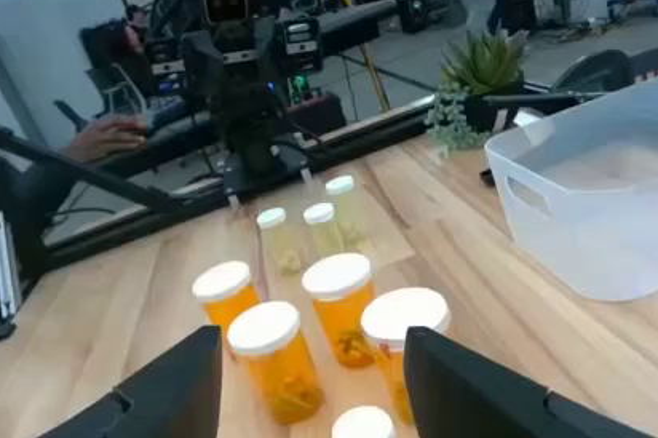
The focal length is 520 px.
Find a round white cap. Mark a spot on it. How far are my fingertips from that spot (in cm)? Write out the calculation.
Where the fingertips would meet: at (324, 346), depth ≈ 10.9 cm
Round white cap: at (411, 307), depth ≈ 27.3 cm
Ahead = object depth − fingertip depth = 27.3 − 10.9 = 16.4 cm
Right of the fingertips ≈ 6.2 cm
Down from the fingertips ≈ 0.8 cm
Distance = √(ahead² + right² + down²) = √(16.4² + 6.2² + 0.8²) = 17.6 cm
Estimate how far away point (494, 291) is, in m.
0.37
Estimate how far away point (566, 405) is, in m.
0.07
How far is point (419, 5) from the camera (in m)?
4.41
